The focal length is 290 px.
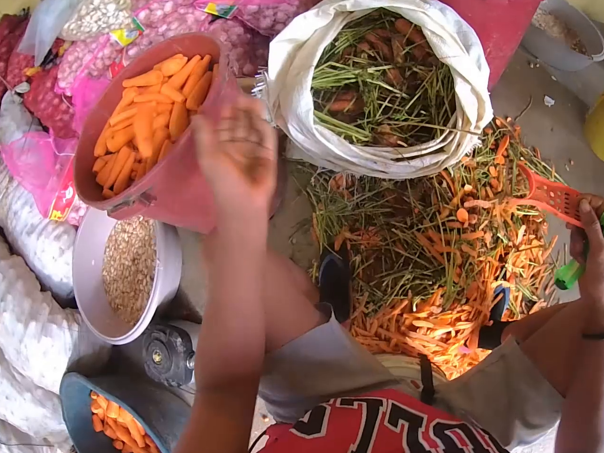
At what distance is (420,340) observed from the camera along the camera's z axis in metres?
0.613

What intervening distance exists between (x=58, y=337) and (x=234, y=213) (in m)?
1.068

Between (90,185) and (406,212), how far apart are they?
31.85 inches

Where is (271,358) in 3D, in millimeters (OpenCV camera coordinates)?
(-47, 185, 384)

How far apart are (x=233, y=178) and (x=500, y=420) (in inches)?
18.69

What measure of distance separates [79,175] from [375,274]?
0.836m

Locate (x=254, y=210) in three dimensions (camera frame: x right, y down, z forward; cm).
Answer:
(-5.4, -1.8, 32.5)

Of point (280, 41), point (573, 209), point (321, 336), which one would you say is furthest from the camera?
point (280, 41)

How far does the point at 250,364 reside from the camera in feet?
1.009

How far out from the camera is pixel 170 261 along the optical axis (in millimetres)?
922

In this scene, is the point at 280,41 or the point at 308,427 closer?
the point at 308,427

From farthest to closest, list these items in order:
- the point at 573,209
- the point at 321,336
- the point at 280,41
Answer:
the point at 280,41 > the point at 321,336 > the point at 573,209

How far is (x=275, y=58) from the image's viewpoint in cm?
59.4

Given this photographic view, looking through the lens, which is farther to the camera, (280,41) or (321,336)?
(280,41)

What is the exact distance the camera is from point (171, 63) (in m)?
0.600

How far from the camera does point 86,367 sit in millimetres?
779

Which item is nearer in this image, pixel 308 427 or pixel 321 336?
pixel 308 427

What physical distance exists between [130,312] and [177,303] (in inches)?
9.11

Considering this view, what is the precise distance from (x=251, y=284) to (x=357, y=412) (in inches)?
7.39

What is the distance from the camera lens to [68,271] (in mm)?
970

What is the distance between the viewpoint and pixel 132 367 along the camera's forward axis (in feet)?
3.201

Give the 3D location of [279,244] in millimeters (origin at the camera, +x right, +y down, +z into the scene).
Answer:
(-75, 60, 961)

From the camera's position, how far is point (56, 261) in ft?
3.078
